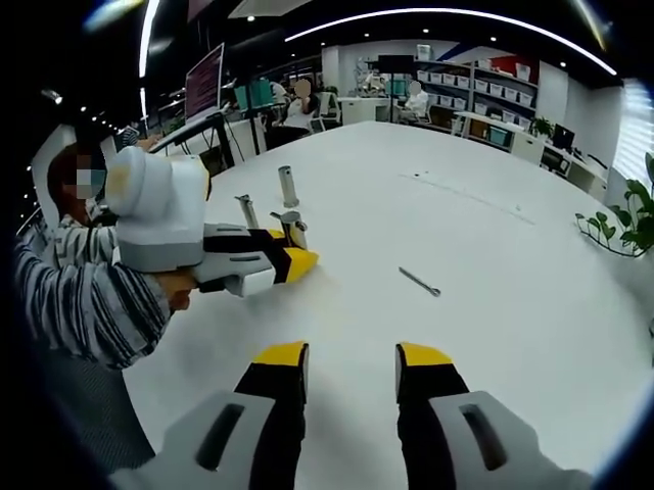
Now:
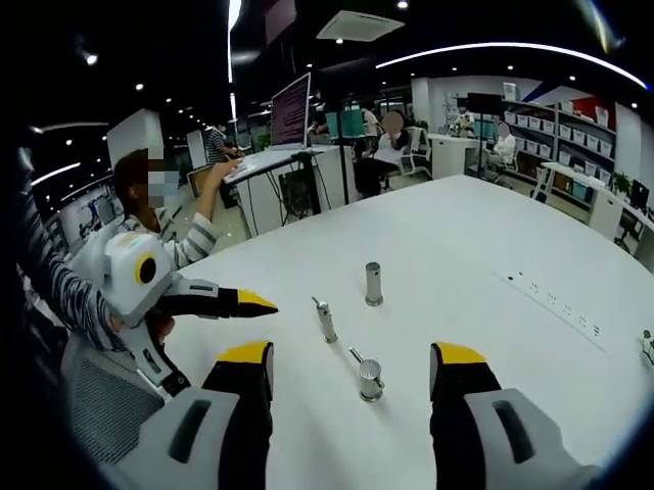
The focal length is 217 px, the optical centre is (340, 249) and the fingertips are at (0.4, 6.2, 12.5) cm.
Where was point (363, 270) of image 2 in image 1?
[277, 177]
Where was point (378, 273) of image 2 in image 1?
[290, 172]
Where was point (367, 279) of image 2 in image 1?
[282, 186]
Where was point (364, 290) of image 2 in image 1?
[281, 198]
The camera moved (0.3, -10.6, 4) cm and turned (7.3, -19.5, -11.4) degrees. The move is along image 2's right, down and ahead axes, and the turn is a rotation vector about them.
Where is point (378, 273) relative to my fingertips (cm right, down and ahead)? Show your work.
Match in image 1: (290, 172)
Lens distortion: too large to triangulate
Depth ≈ 27.7 cm
Right of the camera ≈ 5.0 cm
Down from the camera ≈ 3.1 cm
Offset = (right, down, depth) - fingertips = (5.0, 3.1, 27.7) - (0.4, 6.2, 12.5) = (4.6, -3.1, 15.2) cm
Between the fingers? no
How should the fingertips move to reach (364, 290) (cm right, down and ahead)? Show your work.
Match in image 1: (281, 198)
Lens distortion: small
With the camera's turn undone = (281, 198) rotated by (-7.3, 19.5, 11.4) degrees = (364, 225)
Disparity in y = 225 - 290 = -65 px
Pixels from centre = 225 - 249 = -24 px
Depth = (focal length * move down - pixels from centre * move ahead) / disparity = (217 * (-10.6) - (-24) * 4) / (-65) = (-2300.2 - (-96)) / (-65) = -2204.2 / (-65) = 33.9 cm
Right of the camera = (x - centre x) * depth / focal length = (364 - 340) * 33.9 / 217 = 3.7 cm
Down from the camera = (y - centre y) * depth / focal length = (290 - 249) * 33.9 / 217 = 6.4 cm
Offset = (right, down, depth) - fingertips = (3.7, 6.4, 33.9) - (0.4, 6.2, 12.5) = (3.3, 0.2, 21.4) cm
Between the fingers? no
